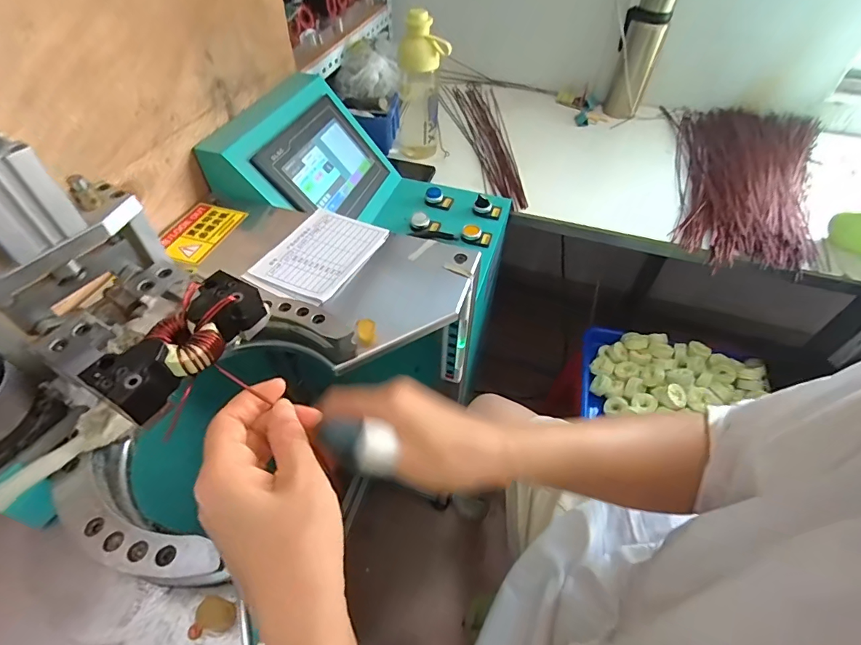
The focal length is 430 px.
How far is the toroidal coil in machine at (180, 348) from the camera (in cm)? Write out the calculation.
Opposite edges: (169, 315), (208, 367)
True size ~ 3.9 cm
Size in pixels = sqrt((208 - 169)**2 + (367 - 315)**2) = 65 px
Distance = focal length * true size / size in pixels = 430 * 3.9 / 65 = 25.8 cm
